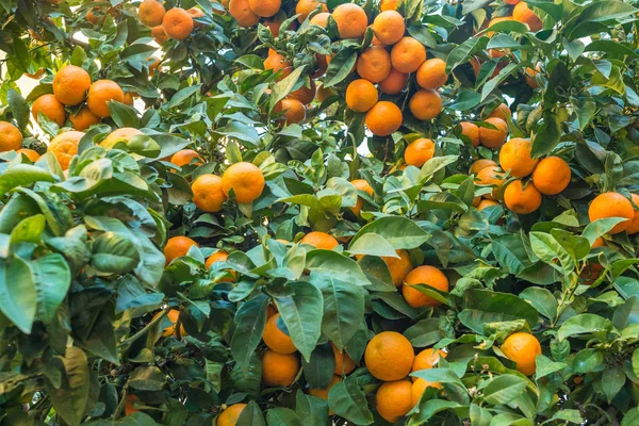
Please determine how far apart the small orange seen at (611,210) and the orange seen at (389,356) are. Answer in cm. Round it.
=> 40 centimetres
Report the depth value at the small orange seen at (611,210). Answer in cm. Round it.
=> 151 centimetres
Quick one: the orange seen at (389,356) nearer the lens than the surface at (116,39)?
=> yes
